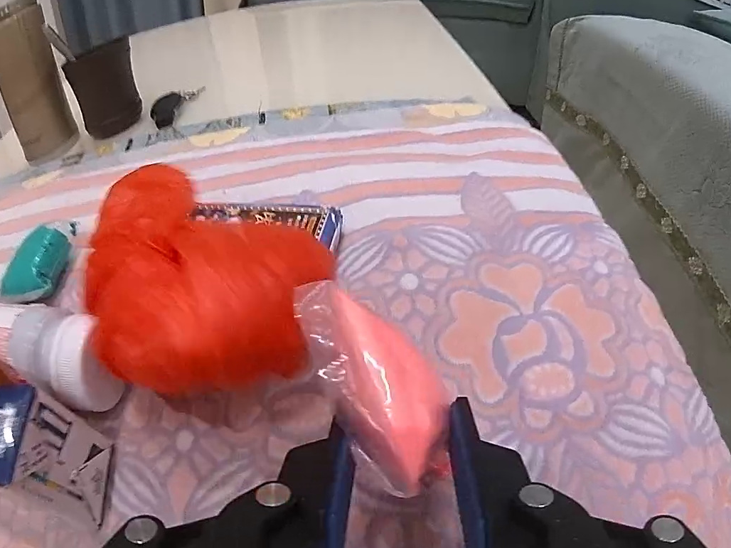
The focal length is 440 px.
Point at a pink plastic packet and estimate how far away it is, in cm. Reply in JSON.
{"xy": [392, 402], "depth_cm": 10.6}
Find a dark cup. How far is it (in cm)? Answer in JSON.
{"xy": [100, 78], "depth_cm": 30.0}
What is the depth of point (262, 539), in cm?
6.6
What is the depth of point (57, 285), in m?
0.20
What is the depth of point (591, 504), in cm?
13.4
